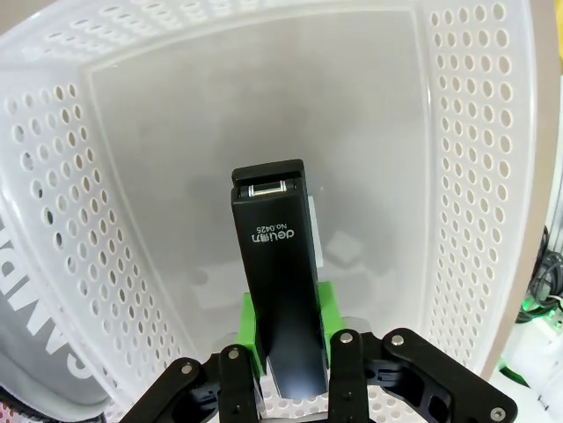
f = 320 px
If I'm looking through this camera, how far away is the small black stapler at (278,275), in inches? A rough figure will do. Answer in JSON.
Answer:
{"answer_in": 5}
Verify: width of the small black stapler at (278,275) > 2 inches? Answer in JSON.
Answer:
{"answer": false}
